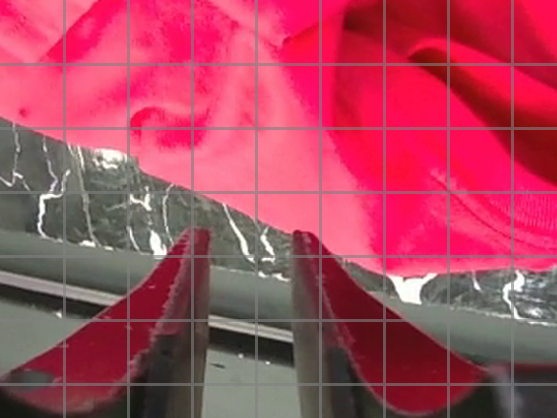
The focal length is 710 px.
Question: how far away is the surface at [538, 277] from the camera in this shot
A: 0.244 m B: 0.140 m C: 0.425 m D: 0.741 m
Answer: A

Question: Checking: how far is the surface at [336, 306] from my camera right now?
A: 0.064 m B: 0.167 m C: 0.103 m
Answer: C

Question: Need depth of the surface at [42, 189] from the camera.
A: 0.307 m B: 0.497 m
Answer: A

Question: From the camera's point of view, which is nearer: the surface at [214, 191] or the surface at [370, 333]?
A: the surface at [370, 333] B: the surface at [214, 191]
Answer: A

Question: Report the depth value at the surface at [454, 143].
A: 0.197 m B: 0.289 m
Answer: A

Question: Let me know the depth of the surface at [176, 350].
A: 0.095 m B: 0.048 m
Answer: A

